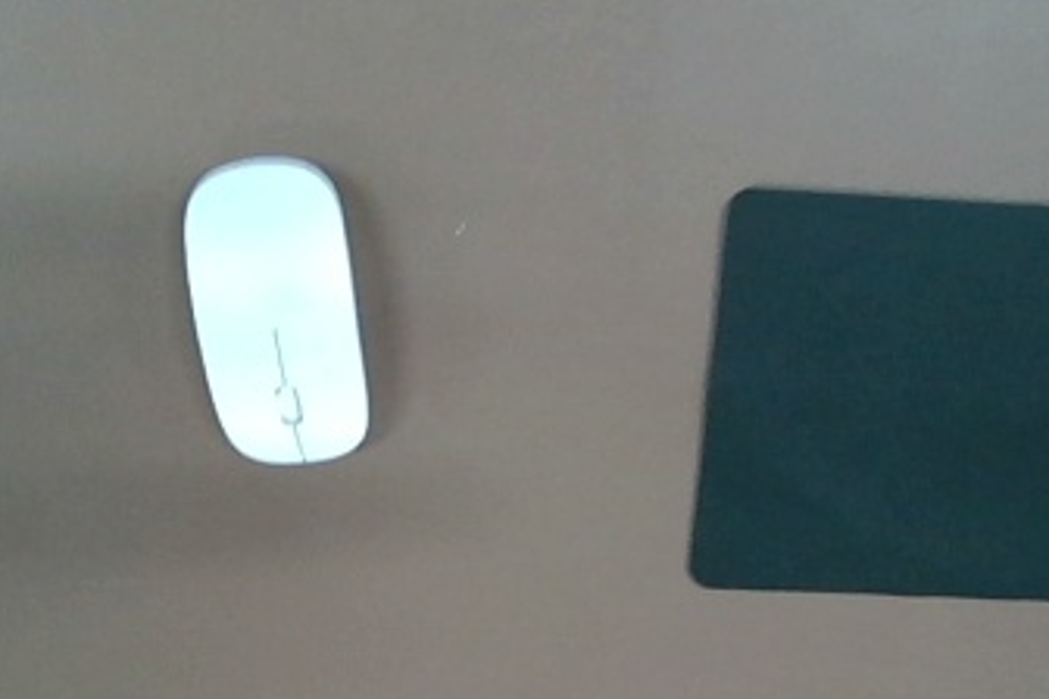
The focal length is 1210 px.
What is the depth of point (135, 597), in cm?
49.6
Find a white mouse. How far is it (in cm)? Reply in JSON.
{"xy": [263, 219], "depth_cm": 43.1}
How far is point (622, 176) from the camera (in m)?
0.441
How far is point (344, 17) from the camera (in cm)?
41.9
